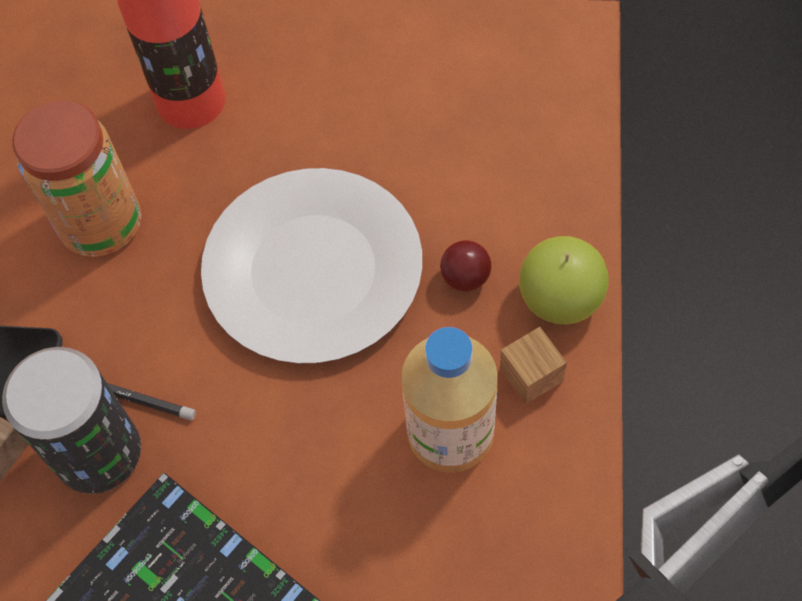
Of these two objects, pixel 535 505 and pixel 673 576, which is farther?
pixel 535 505

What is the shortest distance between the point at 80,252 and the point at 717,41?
54.32 inches

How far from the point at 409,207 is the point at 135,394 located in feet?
0.87

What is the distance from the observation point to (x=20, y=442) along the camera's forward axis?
0.91 metres

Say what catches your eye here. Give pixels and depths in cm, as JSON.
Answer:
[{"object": "can", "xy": [72, 419], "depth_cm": 80.2}, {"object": "ball", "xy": [465, 265], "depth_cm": 93.7}]

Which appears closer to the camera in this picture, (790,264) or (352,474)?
(352,474)

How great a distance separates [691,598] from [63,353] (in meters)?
1.08

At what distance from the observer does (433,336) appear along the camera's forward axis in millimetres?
789

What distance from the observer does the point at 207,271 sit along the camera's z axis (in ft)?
3.19

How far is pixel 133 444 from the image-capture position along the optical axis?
89.5 centimetres

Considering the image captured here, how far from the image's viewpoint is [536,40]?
3.537ft

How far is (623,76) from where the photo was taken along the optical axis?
6.655 feet

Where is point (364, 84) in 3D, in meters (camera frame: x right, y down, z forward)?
(-0.031, -0.186, 1.064)

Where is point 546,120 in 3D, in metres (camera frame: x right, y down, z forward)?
(0.123, -0.152, 1.039)

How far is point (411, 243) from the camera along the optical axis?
3.196 ft

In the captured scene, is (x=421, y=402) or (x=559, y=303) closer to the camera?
(x=421, y=402)

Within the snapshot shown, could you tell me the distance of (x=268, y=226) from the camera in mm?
997

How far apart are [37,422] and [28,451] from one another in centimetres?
13.4
